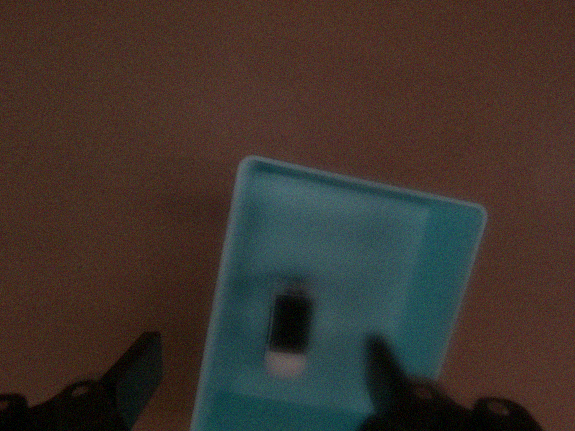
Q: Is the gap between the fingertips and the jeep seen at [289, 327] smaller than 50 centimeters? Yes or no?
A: yes
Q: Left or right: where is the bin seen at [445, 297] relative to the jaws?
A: I'd say right.
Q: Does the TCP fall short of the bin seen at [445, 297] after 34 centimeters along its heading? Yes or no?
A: no
